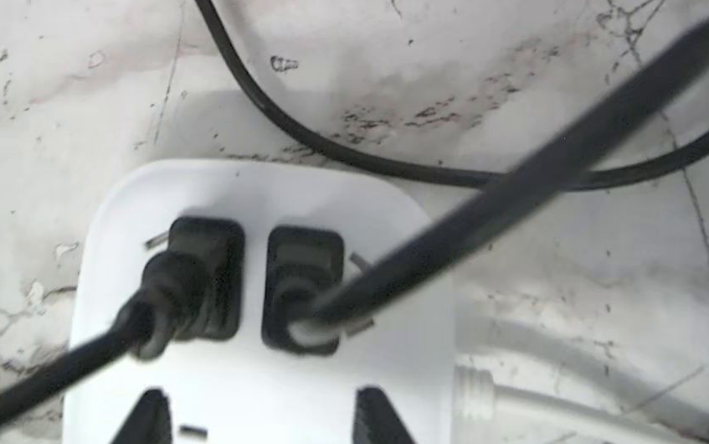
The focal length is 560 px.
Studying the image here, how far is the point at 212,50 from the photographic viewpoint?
173mm

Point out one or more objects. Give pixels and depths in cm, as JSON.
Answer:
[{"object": "white socket block", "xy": [264, 194], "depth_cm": 14.5}]

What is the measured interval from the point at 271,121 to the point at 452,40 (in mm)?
60

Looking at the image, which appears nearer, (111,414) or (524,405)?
(111,414)

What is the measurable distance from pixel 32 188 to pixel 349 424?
0.403ft

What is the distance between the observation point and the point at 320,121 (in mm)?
173

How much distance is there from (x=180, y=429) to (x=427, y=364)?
0.063 metres

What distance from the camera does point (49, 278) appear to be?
178mm

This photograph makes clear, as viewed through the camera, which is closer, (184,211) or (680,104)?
(184,211)

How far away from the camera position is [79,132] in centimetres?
17.6

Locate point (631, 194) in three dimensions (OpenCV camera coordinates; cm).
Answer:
(7.5, -0.9, 17.2)

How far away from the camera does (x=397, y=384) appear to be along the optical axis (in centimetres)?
14.4

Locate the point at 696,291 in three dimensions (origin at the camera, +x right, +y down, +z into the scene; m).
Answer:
(0.089, 0.015, 0.172)

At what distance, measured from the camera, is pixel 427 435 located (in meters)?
0.145

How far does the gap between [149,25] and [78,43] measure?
26mm

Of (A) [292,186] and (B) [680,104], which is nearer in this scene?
(A) [292,186]

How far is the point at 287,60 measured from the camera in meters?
0.173

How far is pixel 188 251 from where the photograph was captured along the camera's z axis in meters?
0.131
